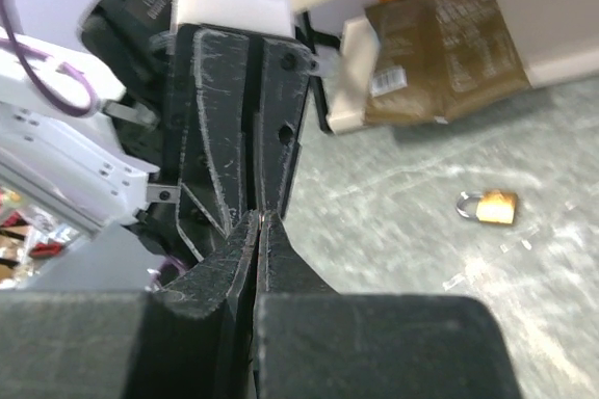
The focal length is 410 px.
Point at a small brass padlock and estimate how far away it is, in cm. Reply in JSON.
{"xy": [496, 205], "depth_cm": 41.7}
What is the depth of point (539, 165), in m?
0.43
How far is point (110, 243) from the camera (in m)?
0.81
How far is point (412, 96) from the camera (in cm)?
52.1
